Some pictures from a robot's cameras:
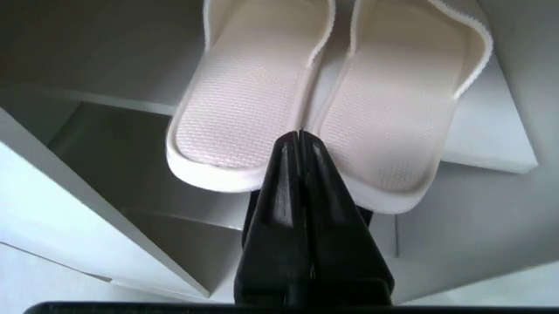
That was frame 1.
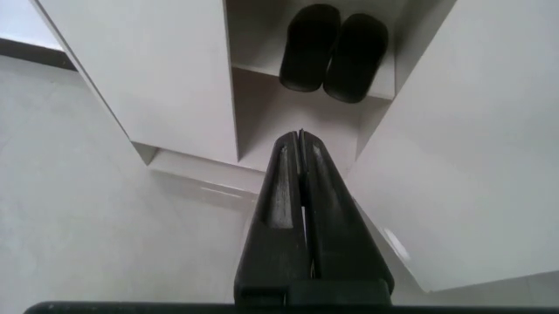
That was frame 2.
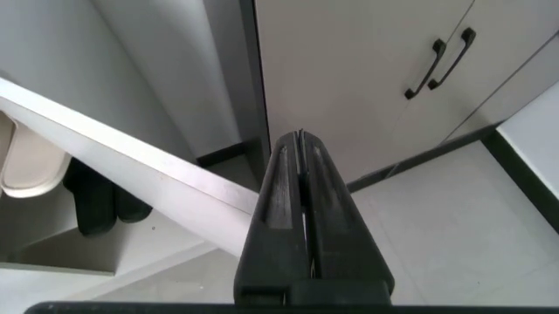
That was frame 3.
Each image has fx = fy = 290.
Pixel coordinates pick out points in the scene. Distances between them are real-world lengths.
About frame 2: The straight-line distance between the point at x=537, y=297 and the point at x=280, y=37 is 0.776 metres.
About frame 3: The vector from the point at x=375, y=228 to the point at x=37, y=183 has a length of 1.005 metres.
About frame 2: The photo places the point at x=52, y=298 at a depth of 0.568 metres.
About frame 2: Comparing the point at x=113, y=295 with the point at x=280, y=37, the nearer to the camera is the point at x=280, y=37.
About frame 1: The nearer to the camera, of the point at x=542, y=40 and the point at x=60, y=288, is the point at x=542, y=40.
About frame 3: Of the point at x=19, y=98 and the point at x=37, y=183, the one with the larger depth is the point at x=37, y=183.
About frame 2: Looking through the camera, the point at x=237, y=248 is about 0.633 metres away.
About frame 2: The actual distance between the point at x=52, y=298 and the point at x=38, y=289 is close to 0.048 metres.
